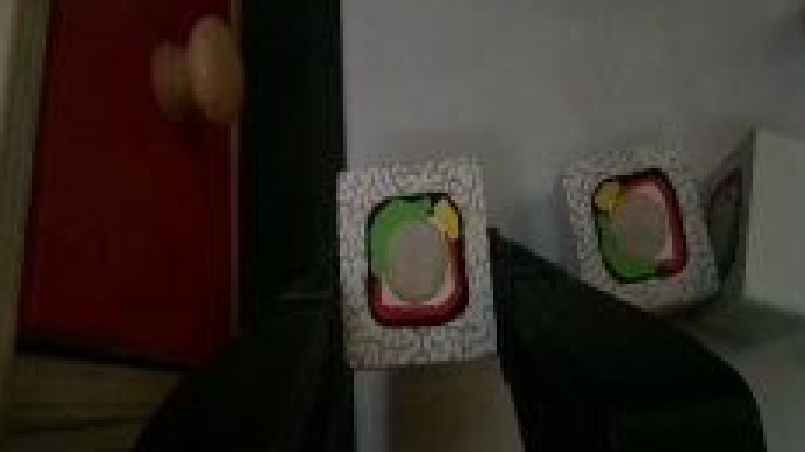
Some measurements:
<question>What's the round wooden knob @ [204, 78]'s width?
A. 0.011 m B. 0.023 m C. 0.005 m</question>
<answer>B. 0.023 m</answer>
